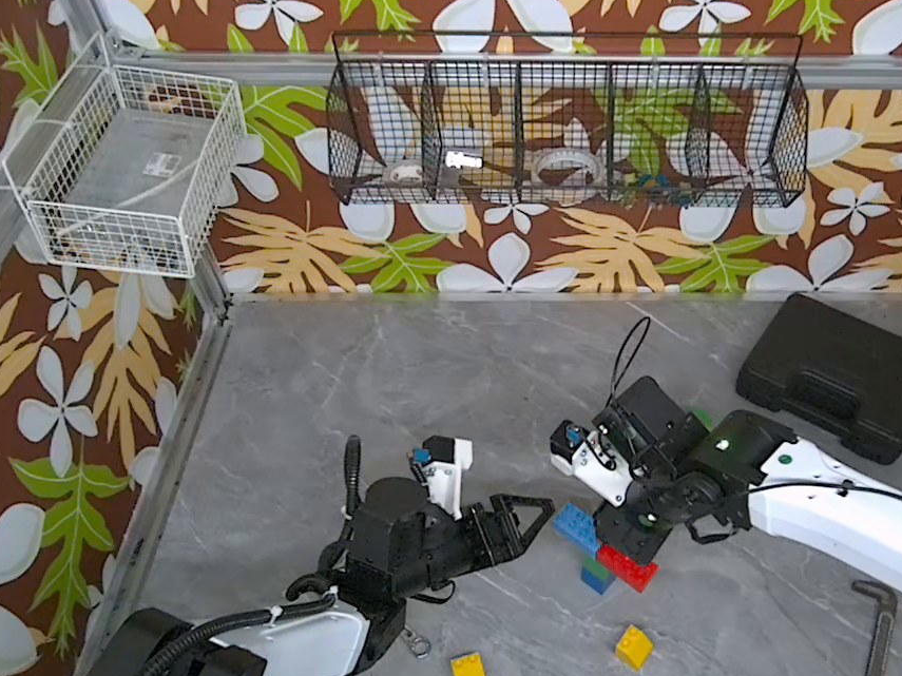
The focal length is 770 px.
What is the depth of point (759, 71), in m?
0.933
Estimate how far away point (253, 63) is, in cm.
95.2
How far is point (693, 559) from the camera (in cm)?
95.4
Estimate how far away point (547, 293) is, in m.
1.269
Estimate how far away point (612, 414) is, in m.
0.659
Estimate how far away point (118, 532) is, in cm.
99.9
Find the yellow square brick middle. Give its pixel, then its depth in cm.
(635, 646), 86.8 cm
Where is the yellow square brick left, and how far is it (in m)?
(469, 671), 0.846 m
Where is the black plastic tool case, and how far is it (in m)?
(816, 355), 1.104 m
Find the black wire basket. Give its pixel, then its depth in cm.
(717, 121), 99.0 cm
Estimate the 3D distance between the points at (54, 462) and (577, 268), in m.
0.755
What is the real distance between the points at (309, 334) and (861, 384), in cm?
81.2
